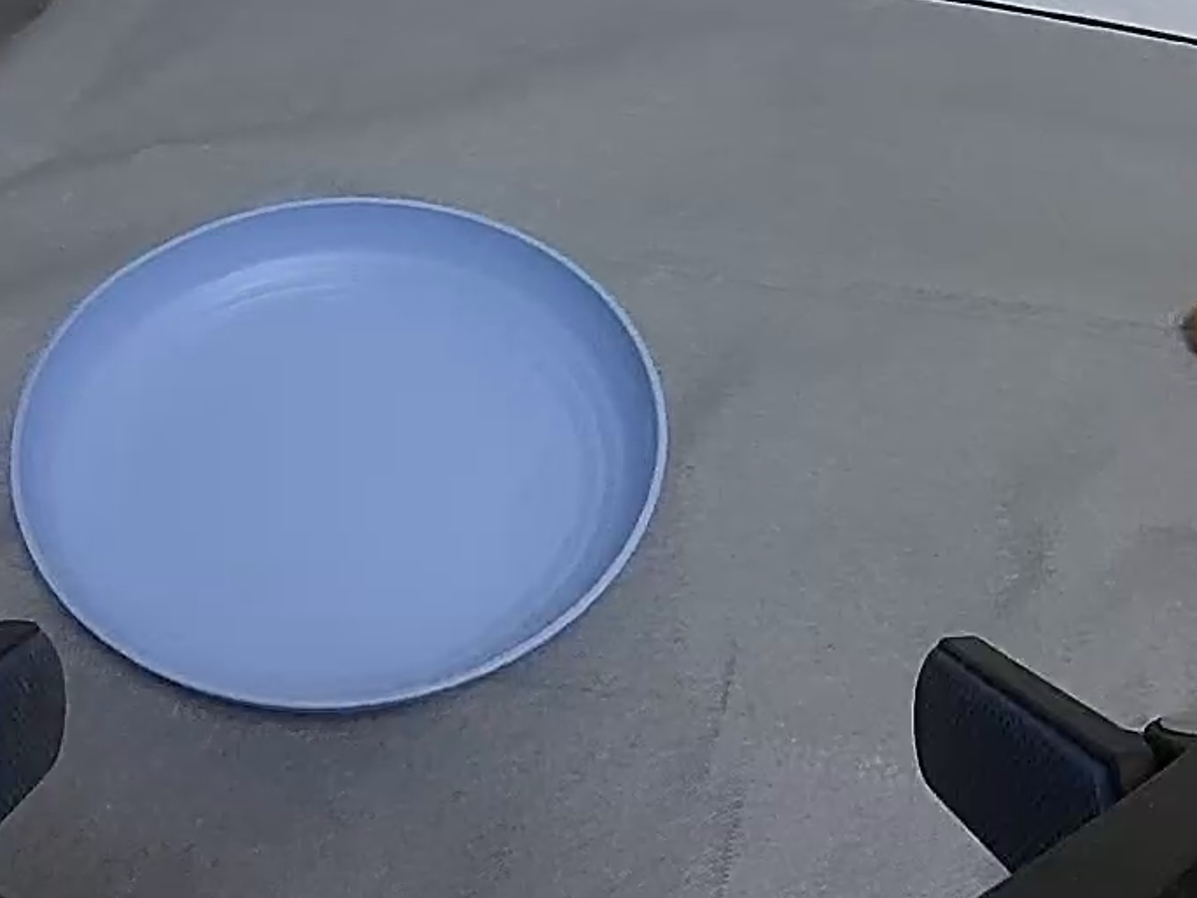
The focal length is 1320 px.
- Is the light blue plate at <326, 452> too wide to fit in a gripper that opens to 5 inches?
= Yes
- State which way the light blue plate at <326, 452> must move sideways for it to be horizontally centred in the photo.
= right
